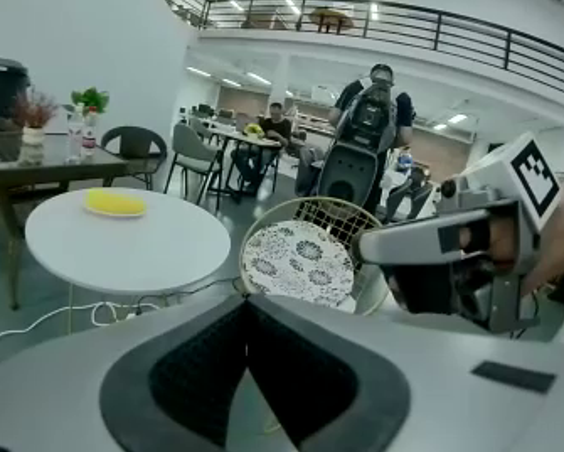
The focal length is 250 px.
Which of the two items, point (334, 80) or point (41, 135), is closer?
point (41, 135)

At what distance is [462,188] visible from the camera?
0.230 meters

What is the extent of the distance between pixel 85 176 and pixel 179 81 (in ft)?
10.837

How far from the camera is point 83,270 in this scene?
37.7cm

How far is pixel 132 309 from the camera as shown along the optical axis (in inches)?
42.76

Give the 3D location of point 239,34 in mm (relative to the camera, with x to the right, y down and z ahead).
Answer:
(-760, -3866, 4209)

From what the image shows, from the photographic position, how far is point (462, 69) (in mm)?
3173

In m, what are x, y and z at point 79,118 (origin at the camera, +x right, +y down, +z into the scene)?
(-0.847, -0.422, 0.802)

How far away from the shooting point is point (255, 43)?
419.7cm

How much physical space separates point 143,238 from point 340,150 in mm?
1247

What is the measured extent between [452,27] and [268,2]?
3.668 meters

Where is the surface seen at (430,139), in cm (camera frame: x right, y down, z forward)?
(317.1, -168.5, 489.7)

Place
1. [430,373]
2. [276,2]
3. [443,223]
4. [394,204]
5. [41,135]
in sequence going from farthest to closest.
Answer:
[276,2]
[394,204]
[41,135]
[443,223]
[430,373]

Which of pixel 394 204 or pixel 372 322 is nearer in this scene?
pixel 372 322

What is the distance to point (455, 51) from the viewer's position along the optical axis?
3.285 meters

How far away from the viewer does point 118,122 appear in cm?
258.2

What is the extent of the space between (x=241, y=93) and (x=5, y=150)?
5100 millimetres

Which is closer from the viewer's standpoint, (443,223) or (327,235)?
(443,223)

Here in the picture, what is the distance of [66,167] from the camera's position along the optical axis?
0.769 metres

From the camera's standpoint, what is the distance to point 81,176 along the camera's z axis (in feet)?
2.772

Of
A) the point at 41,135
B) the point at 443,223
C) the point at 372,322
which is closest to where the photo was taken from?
the point at 372,322

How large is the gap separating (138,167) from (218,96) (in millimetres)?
4213

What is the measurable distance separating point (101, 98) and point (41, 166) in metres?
0.553
